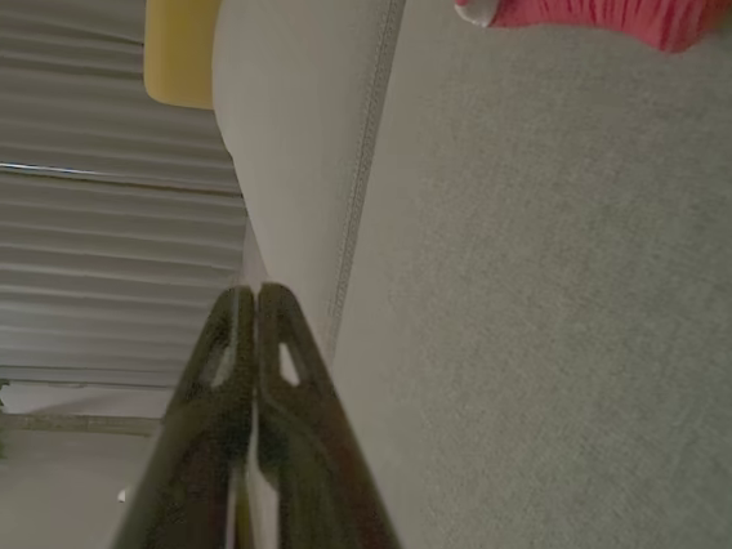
Query: Next: the spot at pixel x=294, y=105 or the spot at pixel x=191, y=150, which is closer to the camera?
Result: the spot at pixel x=294, y=105
Query: What is the depth value of the spot at pixel x=115, y=65?
Result: 3.39 metres
Query: Compute the depth of the spot at pixel x=14, y=188 in camera coordinates.
Result: 3.49 metres
Query: Please tell me whether the spot at pixel x=348, y=61 or the spot at pixel x=50, y=428 is farther from the camera.
Result: the spot at pixel x=50, y=428
Query: the depth at the spot at pixel x=480, y=182?
Result: 0.26 metres
Query: Tell me how far it is between the spot at pixel x=294, y=105 and the spot at pixel x=480, y=182.
Result: 0.51 metres
Query: Q: distance between the spot at pixel x=50, y=428 and the spot at pixel x=115, y=65?
Result: 2.10 metres
Query: how far the spot at pixel x=191, y=150 from the spot at pixel x=14, y=188
Result: 1.09 metres
